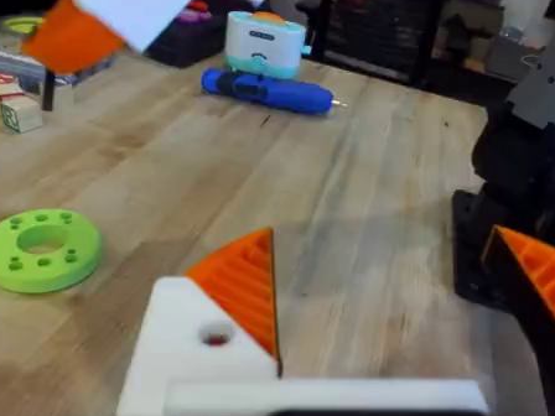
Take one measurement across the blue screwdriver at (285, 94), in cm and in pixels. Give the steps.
Physical size ≈ 24.5 cm
Opposite edges: (202, 79), (345, 105)
Apparent size = √((345 - 202)² + (105 - 79)²) = 145 px
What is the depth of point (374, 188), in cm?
56.4
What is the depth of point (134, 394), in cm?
11.0
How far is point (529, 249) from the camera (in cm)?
16.9
